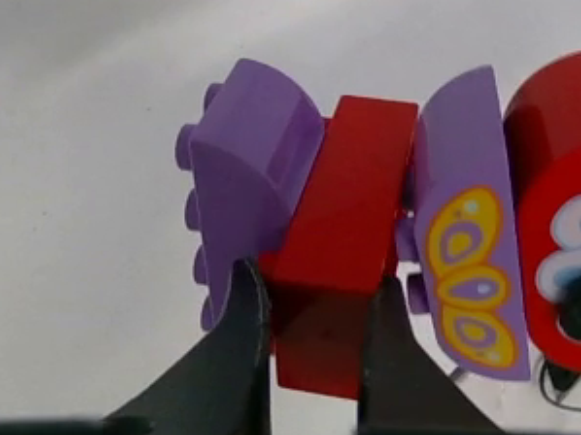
If the small red plastic brick at (335,257) is going to bump into the purple brick at (465,197) by moving sideways, it has to move which way in the picture, right or left?
Answer: right
If you guide a person facing the camera toward the purple brick at (465,197) by clock directions, with 12 straight ahead, is it closer to 3 o'clock or 9 o'clock?
Answer: 9 o'clock
